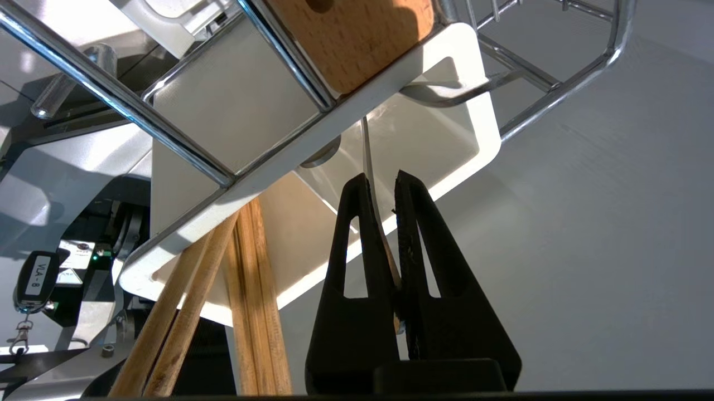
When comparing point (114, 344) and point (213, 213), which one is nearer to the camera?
point (213, 213)

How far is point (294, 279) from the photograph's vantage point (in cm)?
17.6

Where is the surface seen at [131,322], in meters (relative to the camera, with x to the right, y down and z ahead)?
(-0.263, 0.138, 0.418)

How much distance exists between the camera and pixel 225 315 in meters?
0.172

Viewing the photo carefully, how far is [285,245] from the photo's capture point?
185 millimetres

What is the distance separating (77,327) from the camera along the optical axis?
579 mm

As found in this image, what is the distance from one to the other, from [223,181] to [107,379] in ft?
0.994

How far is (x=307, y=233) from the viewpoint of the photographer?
0.185 m

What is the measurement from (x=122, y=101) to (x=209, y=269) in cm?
6.4

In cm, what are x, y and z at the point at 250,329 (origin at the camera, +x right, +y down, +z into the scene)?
(-4.8, 5.6, 16.1)

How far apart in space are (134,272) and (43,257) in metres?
0.318

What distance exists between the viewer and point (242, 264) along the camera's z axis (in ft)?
0.561

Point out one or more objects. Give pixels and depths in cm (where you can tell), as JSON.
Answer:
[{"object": "spoon", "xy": [367, 150]}, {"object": "light-wood chopsticks", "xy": [251, 289], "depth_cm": 16.6}]

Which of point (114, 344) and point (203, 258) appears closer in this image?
point (203, 258)

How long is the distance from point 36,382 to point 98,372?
0.131 ft

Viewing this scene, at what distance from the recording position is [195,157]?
4.68 inches

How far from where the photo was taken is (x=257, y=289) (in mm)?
167
